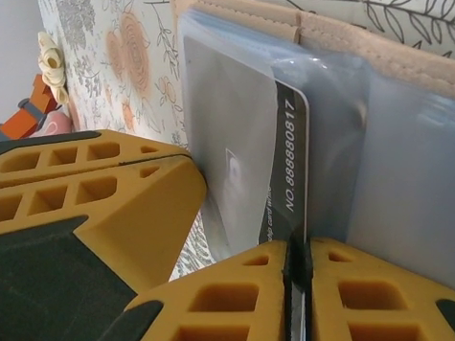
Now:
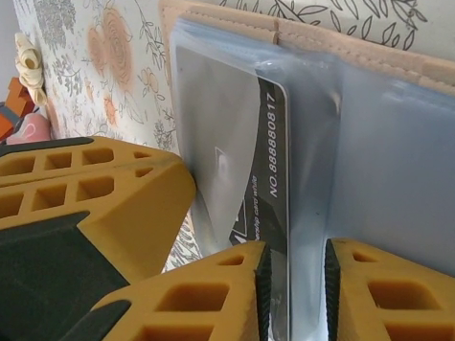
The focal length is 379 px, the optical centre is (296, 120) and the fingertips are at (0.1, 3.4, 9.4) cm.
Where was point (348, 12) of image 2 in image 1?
[391, 35]
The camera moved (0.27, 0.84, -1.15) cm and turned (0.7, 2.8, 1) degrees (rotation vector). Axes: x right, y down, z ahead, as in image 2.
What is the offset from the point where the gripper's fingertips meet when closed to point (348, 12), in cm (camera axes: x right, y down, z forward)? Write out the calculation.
Match in image 1: (391, 35)
Lens distortion: small
With the camera's turn undone = (391, 35) rotated by (-0.7, -2.8, -1) degrees = (370, 39)
Parallax in y = 39 − 12 = 27 px
Pixels from centre = 39 − 120 = -81 px
Depth = (focal length × move down − pixels from centre × move ahead) ÷ parallax = (379 × 0.84 − (-81) × (-1.15)) ÷ 27 = (318.36 − 93.15) ÷ 27 = 225.21 ÷ 27 = 8.3 cm
Right of the camera = (x − centre x) × depth ÷ focal length = (348 − 296) × 8.3 ÷ 379 = 1.1 cm
Down from the camera = (y − centre y) × depth ÷ focal length = (12 − 120) × 8.3 ÷ 379 = -2.4 cm
Offset = (right, down, depth) − fingertips = (1.1, -2.4, 8.3) − (0.1, 3.4, 9.4) = (1.0, -5.8, -1.1) cm
Would the fingertips close on that exact spot? no
